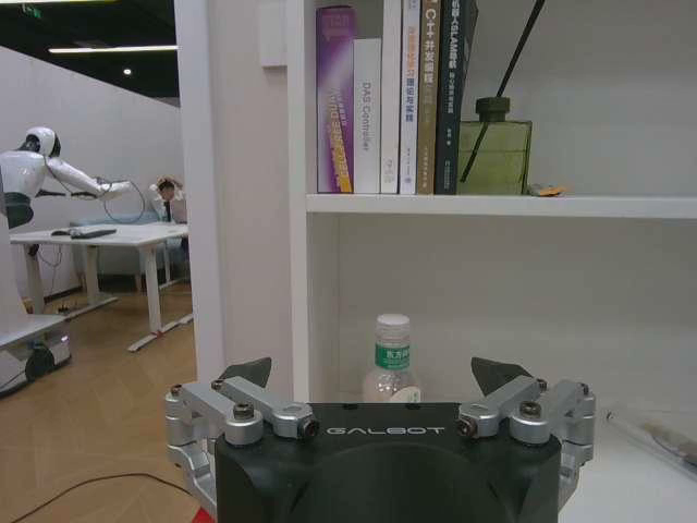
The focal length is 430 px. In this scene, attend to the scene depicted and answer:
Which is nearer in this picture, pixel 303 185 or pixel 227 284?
pixel 303 185

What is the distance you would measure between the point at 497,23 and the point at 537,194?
1.003ft

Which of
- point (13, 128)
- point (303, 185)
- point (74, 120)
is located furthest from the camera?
point (74, 120)

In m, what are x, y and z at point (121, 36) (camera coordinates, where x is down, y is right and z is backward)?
(-3.112, -3.080, -5.716)

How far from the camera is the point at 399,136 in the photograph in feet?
1.57

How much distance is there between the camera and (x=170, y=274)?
4671 millimetres

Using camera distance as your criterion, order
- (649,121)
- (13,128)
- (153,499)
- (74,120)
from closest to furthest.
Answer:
(649,121) < (153,499) < (13,128) < (74,120)

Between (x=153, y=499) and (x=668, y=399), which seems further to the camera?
(x=153, y=499)

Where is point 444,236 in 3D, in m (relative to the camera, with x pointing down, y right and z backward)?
(-0.048, 0.149, -0.678)

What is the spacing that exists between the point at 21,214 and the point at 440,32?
2.66 m

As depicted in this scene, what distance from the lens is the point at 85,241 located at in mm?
2888

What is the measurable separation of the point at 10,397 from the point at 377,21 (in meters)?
2.63

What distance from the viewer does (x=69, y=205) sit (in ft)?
12.80

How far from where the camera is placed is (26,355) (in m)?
2.33

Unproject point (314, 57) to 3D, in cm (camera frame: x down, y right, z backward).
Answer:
(-23.3, -4.0, -47.1)

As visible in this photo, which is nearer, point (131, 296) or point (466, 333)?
point (466, 333)

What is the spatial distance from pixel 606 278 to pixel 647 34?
348 mm

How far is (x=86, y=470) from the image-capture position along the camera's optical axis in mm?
1672

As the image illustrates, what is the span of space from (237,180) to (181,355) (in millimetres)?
2350

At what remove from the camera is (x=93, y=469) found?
5.510ft

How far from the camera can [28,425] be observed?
6.457 feet

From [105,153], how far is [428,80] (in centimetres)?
474.6

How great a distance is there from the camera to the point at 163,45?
5.70m
